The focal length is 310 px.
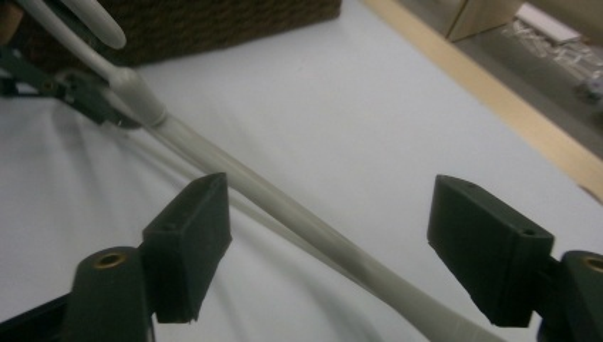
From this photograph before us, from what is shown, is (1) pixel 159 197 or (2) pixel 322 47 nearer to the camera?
(1) pixel 159 197

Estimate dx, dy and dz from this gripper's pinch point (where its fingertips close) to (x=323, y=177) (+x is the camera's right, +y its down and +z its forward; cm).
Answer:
(1.2, 0.0, 17.9)

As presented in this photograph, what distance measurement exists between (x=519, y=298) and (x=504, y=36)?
2.317m

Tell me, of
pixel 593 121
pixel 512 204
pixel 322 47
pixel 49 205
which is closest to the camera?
pixel 49 205

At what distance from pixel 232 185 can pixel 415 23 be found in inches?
16.11

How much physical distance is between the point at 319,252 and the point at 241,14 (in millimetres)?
287

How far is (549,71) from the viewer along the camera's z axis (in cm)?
170.3

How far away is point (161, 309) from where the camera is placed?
0.070 meters

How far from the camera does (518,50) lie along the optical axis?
179.6cm

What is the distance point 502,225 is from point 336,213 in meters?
0.201

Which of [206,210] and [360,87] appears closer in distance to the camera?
[206,210]

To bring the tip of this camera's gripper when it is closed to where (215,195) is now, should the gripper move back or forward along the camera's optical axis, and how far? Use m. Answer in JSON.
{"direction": "back", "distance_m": 0.023}

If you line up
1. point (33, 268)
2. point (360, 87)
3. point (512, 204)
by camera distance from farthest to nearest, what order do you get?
point (360, 87) → point (512, 204) → point (33, 268)

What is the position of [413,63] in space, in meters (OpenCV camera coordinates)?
(0.149, -0.142, 0.409)

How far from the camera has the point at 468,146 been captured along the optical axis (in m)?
0.336

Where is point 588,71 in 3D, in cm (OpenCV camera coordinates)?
(162.3, -55.8, 174.1)

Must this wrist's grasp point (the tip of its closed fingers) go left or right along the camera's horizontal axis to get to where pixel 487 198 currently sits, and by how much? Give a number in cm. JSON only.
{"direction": "right", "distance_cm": 4.3}

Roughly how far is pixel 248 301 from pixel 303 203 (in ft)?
0.304

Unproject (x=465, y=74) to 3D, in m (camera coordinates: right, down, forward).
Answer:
(0.232, -0.135, 0.434)

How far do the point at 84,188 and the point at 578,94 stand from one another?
2.157m

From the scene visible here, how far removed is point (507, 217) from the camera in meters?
0.076

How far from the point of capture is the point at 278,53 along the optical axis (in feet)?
1.271

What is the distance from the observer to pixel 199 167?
0.908 feet

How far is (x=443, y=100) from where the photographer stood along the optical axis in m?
0.374

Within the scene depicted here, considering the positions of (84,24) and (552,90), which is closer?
(84,24)

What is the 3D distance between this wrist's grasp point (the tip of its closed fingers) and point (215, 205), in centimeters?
4.1

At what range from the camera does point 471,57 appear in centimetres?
169.9
